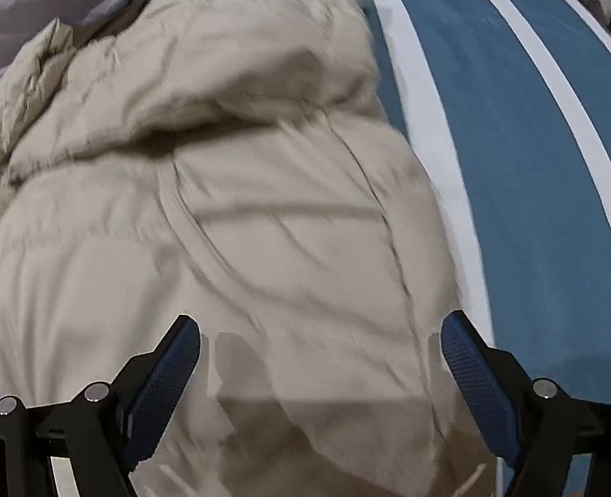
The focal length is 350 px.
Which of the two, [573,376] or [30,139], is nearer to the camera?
[573,376]

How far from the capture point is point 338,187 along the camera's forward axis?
0.150 metres

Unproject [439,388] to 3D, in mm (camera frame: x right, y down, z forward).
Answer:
(47, 51, 113)

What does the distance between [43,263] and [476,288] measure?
0.221 meters

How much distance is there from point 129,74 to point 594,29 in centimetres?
45.5

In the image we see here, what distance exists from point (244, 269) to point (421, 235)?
71 mm

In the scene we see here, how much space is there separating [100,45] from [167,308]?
0.889ft

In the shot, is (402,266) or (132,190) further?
(132,190)

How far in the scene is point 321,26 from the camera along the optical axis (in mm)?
174

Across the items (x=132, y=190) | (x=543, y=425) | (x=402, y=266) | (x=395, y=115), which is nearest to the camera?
(x=543, y=425)

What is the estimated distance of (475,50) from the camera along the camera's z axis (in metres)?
0.227

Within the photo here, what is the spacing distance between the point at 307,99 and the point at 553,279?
0.162 metres

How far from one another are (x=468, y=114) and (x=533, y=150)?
0.050 metres

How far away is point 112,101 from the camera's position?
169 mm

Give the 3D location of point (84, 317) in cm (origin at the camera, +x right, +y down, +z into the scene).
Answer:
(-9.8, 3.2, 13.3)

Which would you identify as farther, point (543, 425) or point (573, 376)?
point (573, 376)

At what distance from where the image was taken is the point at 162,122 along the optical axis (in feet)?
0.531

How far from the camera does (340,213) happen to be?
0.475ft

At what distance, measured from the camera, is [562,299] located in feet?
0.489

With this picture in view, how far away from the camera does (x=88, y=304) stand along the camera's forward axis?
0.135m

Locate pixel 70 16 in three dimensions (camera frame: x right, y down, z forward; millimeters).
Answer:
(-323, -302, 317)

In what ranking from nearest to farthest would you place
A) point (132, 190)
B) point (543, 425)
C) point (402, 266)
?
point (543, 425) → point (402, 266) → point (132, 190)

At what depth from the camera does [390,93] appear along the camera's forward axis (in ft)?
0.711
